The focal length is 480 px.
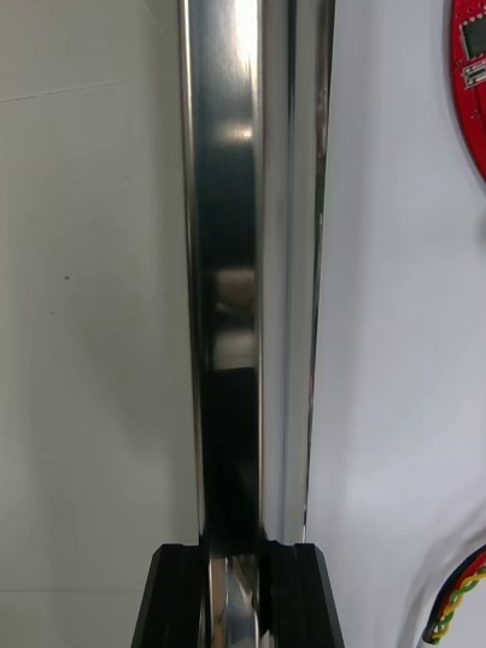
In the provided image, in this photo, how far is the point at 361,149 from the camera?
96 millimetres

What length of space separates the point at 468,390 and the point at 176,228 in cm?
7.7

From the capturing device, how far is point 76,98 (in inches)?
3.73

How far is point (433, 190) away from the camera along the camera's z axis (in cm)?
9.8

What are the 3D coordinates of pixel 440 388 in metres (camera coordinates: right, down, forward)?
(0.046, 0.015, 0.112)

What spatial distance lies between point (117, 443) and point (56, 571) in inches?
1.88

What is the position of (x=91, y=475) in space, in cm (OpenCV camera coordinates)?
(-3.9, 3.9, 12.2)

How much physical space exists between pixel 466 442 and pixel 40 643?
13.7 centimetres

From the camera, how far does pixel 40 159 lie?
0.325 feet

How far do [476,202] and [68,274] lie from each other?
89 millimetres

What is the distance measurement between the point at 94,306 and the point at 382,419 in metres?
0.073

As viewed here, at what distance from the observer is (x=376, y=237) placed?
0.101 metres

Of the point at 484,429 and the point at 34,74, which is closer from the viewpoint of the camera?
the point at 34,74

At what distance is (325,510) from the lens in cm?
12.2

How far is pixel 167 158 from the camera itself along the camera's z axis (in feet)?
0.319

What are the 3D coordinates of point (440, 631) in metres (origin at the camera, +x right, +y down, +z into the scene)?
(0.057, 0.088, 0.134)

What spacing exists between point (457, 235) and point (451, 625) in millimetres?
111

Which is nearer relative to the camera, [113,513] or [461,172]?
[461,172]

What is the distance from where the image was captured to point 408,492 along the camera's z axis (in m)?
0.120

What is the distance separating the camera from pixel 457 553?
0.126 metres
